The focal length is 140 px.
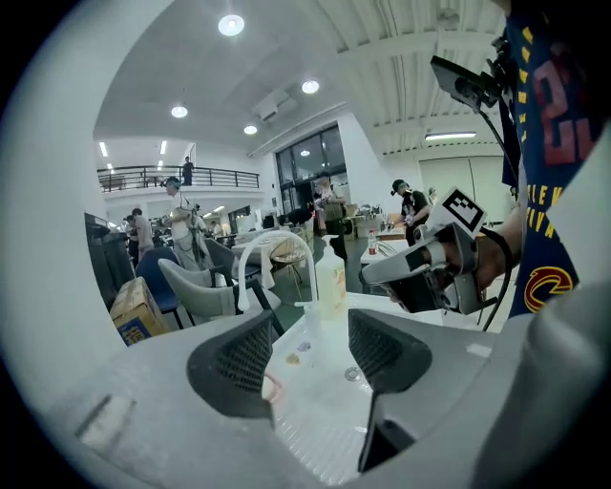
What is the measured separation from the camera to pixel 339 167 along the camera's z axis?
4969 millimetres

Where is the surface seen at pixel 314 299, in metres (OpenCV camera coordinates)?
(0.020, 0.182, 0.428)

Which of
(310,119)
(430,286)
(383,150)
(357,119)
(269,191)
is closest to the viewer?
(430,286)

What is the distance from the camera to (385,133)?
2.33m

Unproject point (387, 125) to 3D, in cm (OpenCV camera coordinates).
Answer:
(159.7, -233.7, 223.9)

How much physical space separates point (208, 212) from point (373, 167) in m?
6.41

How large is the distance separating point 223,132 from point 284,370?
6.91 metres

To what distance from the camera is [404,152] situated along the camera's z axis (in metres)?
3.54

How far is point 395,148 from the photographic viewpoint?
134.65 inches

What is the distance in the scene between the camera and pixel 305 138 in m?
5.31

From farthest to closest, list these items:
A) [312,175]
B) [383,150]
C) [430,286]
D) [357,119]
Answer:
1. [312,175]
2. [383,150]
3. [357,119]
4. [430,286]

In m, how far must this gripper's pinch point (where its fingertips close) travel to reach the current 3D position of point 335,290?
0.40

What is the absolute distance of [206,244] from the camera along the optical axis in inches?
47.18

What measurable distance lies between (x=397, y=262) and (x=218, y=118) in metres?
6.32

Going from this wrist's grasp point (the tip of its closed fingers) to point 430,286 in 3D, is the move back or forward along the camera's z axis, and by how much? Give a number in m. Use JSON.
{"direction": "forward", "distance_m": 0.051}

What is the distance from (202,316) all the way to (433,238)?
768 millimetres

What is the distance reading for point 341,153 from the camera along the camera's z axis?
4.77 meters

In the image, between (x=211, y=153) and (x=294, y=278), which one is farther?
(x=211, y=153)

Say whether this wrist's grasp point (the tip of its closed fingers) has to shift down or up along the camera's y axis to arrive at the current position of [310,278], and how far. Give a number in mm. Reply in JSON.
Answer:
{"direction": "down", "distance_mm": 59}

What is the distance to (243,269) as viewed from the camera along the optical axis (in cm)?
31.2

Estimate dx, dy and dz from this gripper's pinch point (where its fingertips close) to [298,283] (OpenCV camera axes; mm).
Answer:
(-145, 539, 1855)

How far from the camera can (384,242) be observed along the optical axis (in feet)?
4.96

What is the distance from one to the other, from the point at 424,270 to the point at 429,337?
125 millimetres

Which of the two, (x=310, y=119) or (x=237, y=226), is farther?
(x=237, y=226)

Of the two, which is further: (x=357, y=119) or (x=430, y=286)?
(x=357, y=119)

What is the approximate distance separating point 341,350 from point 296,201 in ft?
20.64

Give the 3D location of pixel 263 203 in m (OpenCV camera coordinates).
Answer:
(-2.187, -1.836, 6.860)
